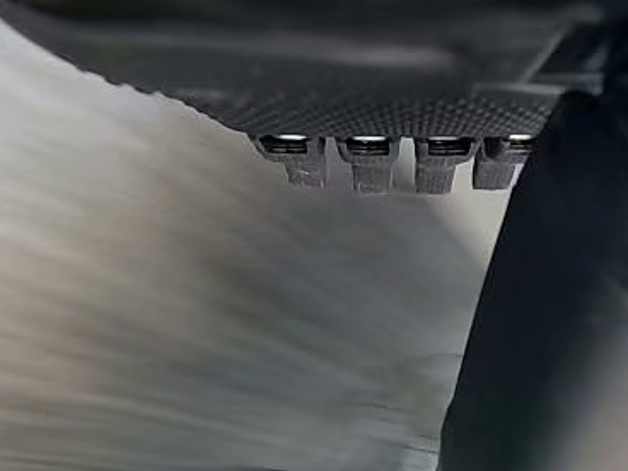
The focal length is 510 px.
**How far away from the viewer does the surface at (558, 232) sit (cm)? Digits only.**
4.6

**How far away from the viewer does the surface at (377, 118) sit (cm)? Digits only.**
6.7

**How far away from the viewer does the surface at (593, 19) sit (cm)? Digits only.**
3.7

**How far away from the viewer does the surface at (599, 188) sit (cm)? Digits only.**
4.1

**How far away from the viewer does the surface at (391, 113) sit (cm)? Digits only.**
6.2

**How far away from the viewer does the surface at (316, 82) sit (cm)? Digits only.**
5.3

